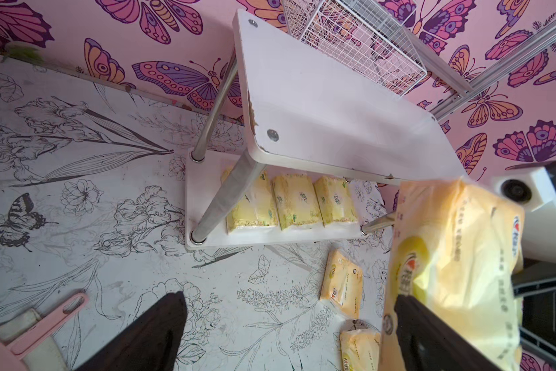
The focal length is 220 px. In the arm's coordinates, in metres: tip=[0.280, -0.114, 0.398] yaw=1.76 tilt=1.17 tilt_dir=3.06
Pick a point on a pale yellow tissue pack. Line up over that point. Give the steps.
Pale yellow tissue pack: at (456, 251)
Going straight down, the gripper lands at: (164, 341)
Offset right in the image ≈ 0.094 m
Offset up in the image ≈ 0.030 m
Image right, in the arm's axes = (cos(yaw), sin(yaw)) = (cos(1.76), sin(1.76)) = (-0.188, 0.982)
Image up, in the arm's axes = (-sin(yaw), cos(yaw)) = (-0.982, -0.188)
Move = offset right × image right + offset up × image up = 0.094 × (-0.188, 0.982) + 0.030 × (-0.982, -0.188) = (-0.047, 0.087) m
New position = tip + move = (0.280, -0.114) + (-0.047, 0.087) = (0.233, -0.027) m
Distance to move = √((-0.047)² + 0.087²) = 0.099 m
Lined up before moving (within 0.02 m)? 0.099 ≥ 0.02, so no
